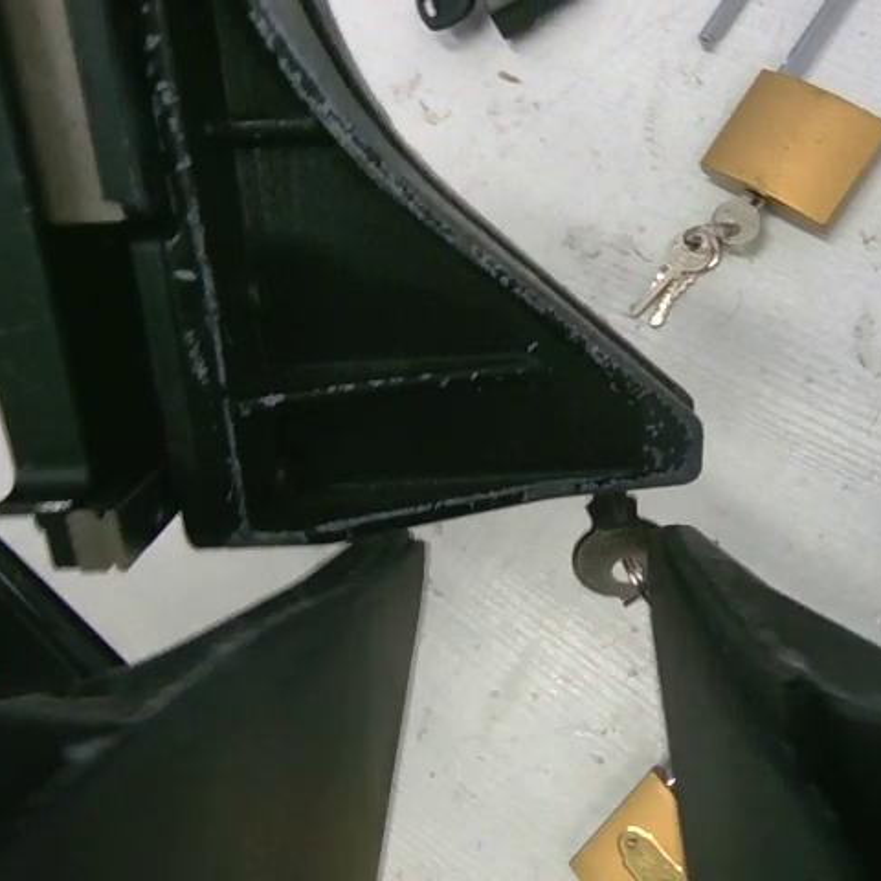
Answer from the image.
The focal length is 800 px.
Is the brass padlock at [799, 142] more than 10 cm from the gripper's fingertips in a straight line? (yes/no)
Yes
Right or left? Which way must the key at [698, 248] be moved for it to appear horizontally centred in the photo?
Left
